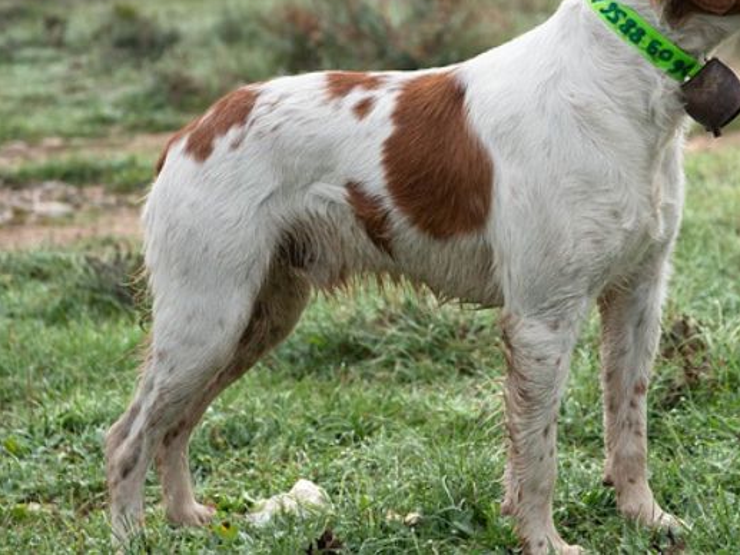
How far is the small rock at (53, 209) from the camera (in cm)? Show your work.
Endpoints: (32, 209), (74, 209)
Physical span: about 24.9 cm
Apparent span = 74 - 32 = 42 px
Focal length: about 1300 px
Distance = focal length * physical span / apparent span = 1300 * 24.9 / 42 = 770.7 cm
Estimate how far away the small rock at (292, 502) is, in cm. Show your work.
Endpoints: (245, 517), (328, 495)
Physical span: about 25.1 cm
Apparent span = sqrt((328 - 245)^2 + (517 - 495)^2) = 86 px
Distance = focal length * physical span / apparent span = 1300 * 25.1 / 86 = 379.4 cm
